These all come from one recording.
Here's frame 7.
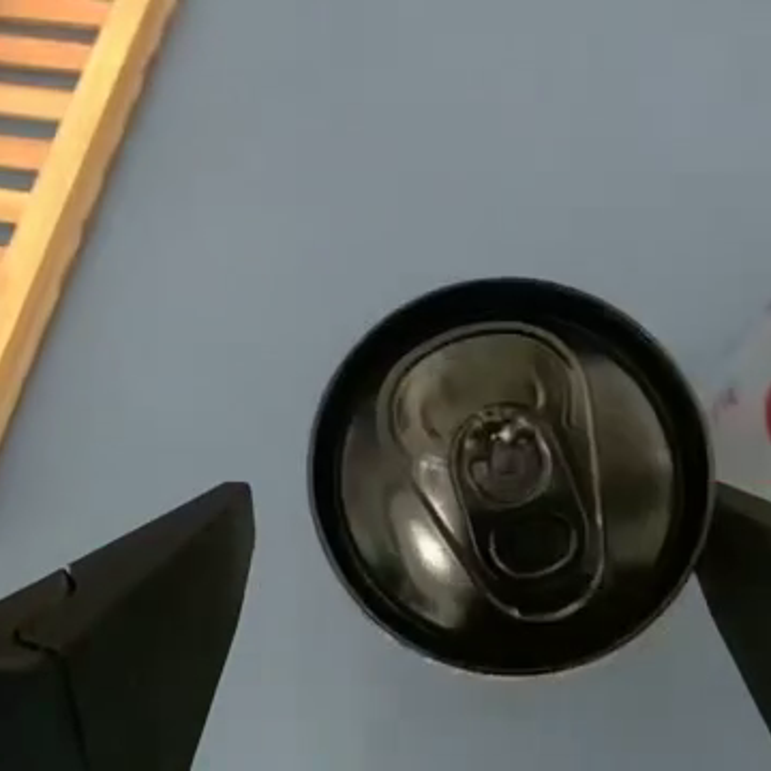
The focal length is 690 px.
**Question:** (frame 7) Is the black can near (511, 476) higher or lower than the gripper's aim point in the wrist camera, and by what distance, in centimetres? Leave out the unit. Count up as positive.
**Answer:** 1.0

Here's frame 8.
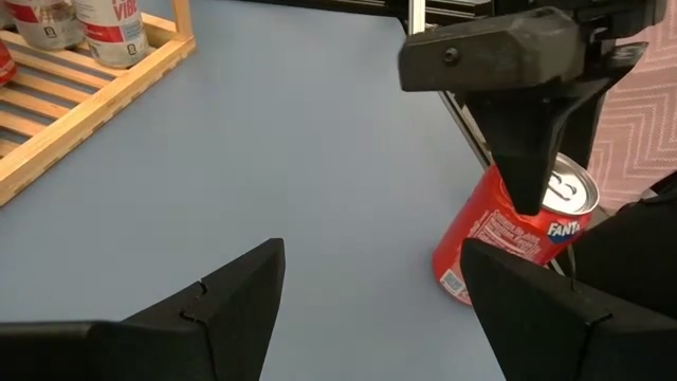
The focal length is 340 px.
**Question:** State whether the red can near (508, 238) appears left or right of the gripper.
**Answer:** right

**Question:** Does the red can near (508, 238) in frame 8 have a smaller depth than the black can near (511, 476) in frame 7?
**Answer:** No.

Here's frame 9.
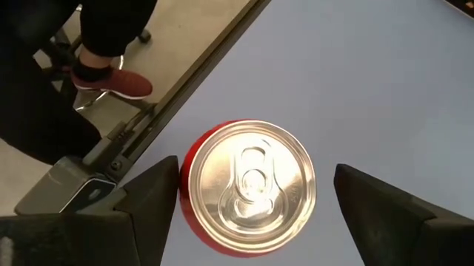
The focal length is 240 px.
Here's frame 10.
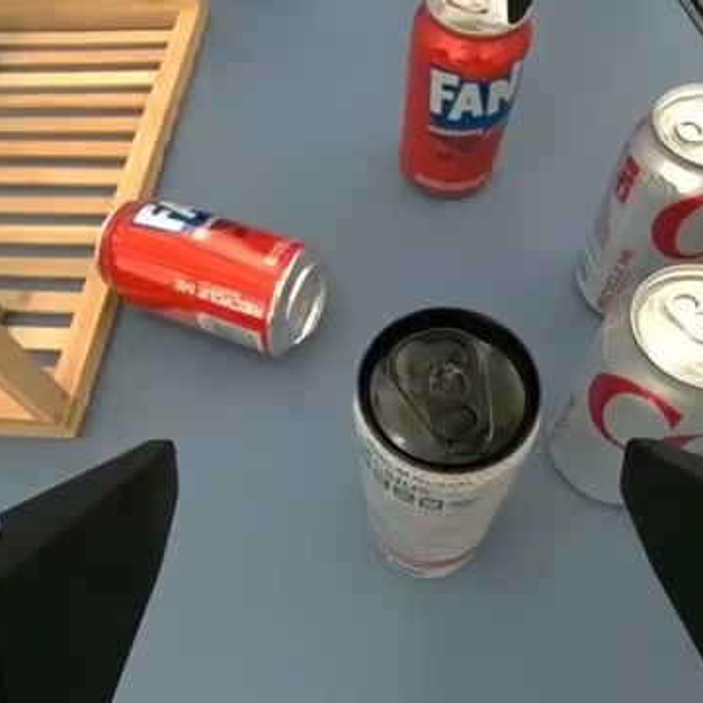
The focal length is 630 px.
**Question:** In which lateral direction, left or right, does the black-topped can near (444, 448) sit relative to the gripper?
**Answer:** right

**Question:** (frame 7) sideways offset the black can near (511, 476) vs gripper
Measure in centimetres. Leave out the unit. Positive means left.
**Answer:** -0.5

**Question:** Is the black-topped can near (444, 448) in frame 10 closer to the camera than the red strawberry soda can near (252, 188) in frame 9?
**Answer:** No.

